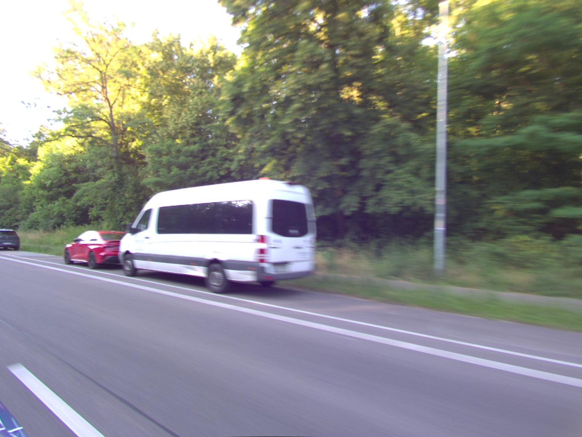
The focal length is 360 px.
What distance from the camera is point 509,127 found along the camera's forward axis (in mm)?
11850

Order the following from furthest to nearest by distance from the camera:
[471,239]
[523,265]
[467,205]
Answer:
1. [467,205]
2. [471,239]
3. [523,265]

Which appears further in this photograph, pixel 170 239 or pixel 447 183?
pixel 447 183

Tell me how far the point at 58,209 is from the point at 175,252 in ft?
116

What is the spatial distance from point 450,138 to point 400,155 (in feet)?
5.56

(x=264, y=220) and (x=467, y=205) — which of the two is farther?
(x=467, y=205)

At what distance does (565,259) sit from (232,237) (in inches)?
363

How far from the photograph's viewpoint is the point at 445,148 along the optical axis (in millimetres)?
11503

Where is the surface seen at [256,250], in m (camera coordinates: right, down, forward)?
(-0.73, 0.65, 7.68)

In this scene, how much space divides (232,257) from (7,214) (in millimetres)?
50182

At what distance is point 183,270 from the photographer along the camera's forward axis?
9.30 m

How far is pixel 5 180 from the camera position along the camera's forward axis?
49.9 m

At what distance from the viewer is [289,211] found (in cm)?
820

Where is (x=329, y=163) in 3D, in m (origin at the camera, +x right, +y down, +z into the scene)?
(1.36, -1.92, 13.06)

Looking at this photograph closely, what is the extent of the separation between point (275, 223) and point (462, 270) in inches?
245

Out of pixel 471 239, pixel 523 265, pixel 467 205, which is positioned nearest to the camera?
pixel 523 265

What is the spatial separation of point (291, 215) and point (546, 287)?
6724 mm

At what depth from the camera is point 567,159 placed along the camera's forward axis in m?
11.7

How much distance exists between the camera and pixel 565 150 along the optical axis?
1108 cm

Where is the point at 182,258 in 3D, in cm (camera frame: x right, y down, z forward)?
(-284, 100, 932)

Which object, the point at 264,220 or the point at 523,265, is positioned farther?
the point at 523,265

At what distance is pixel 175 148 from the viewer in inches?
914

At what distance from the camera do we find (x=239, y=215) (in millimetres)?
8082
